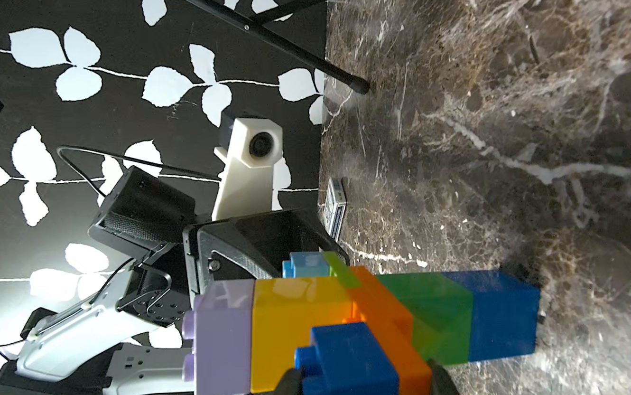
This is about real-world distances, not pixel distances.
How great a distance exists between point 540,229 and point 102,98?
0.87 meters

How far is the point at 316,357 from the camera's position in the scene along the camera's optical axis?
3.67 inches

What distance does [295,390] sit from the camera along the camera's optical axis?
0.08 m

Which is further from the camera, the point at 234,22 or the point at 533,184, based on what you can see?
the point at 234,22

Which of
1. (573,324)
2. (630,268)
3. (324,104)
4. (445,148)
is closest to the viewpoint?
(630,268)

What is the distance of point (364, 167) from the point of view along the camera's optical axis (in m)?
0.43

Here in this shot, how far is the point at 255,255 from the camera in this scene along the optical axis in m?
0.21

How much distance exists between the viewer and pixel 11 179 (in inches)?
30.66

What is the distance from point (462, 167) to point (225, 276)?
184 mm

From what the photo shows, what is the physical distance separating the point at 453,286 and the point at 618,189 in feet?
0.25

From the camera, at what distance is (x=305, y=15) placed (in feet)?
2.58

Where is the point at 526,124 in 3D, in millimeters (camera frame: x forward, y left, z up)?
(155, -112, 36)

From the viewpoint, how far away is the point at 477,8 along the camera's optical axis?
19.9 cm

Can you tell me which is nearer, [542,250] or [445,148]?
[542,250]

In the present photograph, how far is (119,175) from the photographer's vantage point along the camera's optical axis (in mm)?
806

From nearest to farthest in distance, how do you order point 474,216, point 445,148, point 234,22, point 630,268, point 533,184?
point 630,268 < point 533,184 < point 474,216 < point 445,148 < point 234,22

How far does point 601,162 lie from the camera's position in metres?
0.12

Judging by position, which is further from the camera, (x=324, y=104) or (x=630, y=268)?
(x=324, y=104)

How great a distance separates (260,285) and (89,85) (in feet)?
2.67

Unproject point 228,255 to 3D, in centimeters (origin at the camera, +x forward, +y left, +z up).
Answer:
(22.3, 5.6, -3.6)

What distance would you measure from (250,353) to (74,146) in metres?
0.84

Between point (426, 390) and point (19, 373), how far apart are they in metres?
0.53

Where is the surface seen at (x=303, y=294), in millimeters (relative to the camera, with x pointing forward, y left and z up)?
(133, 4, -37)
